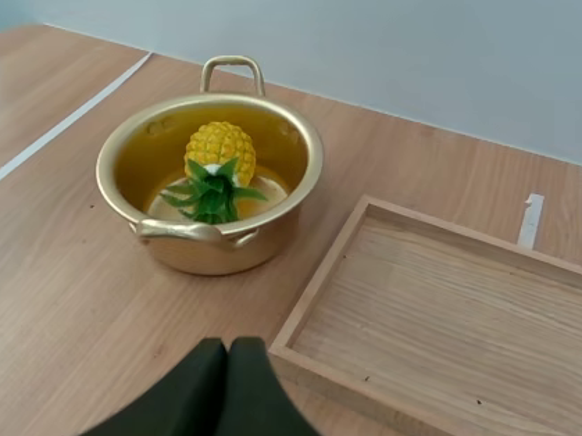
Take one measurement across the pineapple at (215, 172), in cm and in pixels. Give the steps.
Physical size ≈ 7.0 cm
Endpoints: (185, 157), (265, 199)
Size in the image = √((265 - 185)² + (199 - 157)²) = 90 px
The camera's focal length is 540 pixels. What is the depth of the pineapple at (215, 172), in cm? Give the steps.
Distance from the camera = focal length · physical size / size in the image = 540 · 7.0 / 90 = 42.0 cm
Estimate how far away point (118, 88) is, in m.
0.59
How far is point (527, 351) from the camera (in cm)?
35.0
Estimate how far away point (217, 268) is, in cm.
39.3
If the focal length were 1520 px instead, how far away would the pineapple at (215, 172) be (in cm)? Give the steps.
Distance from the camera = focal length · physical size / size in the image = 1520 · 7.0 / 90 = 118.2 cm
